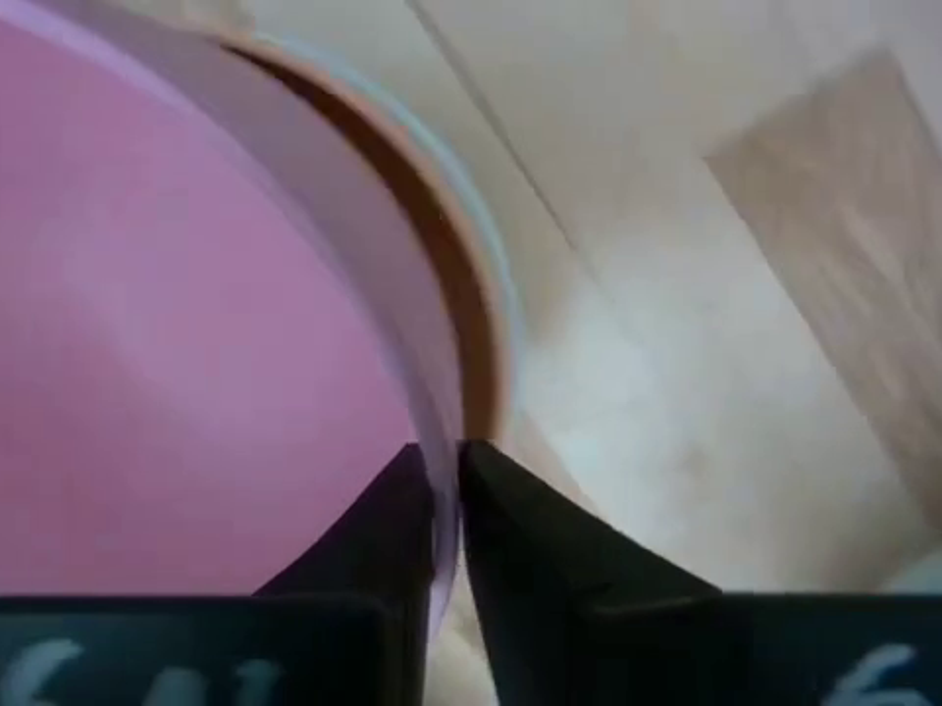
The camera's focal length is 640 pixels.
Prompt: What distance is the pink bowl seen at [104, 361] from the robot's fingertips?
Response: About 0.094 m

